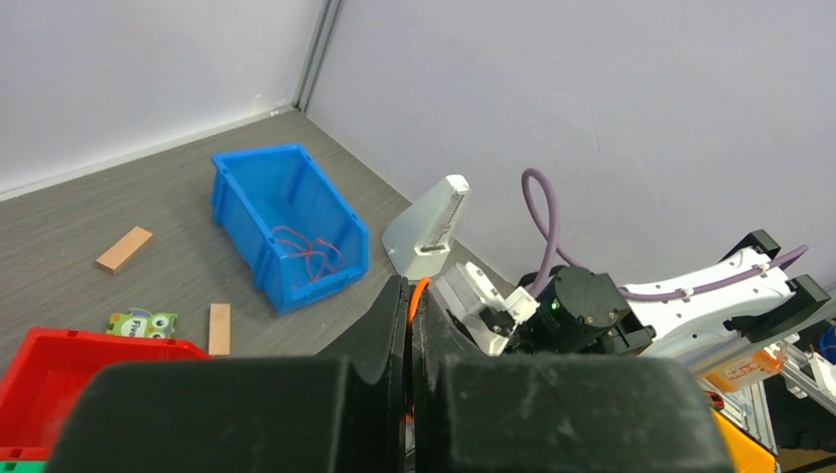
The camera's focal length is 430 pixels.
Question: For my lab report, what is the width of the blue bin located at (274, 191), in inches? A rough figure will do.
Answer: 7 inches

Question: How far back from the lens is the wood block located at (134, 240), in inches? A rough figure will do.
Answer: 23 inches

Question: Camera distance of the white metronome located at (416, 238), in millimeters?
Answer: 743 millimeters

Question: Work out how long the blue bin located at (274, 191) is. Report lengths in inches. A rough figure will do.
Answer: 10 inches

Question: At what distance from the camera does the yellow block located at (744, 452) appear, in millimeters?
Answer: 785 millimeters

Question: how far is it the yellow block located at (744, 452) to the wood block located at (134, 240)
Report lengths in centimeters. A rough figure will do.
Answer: 109 centimeters

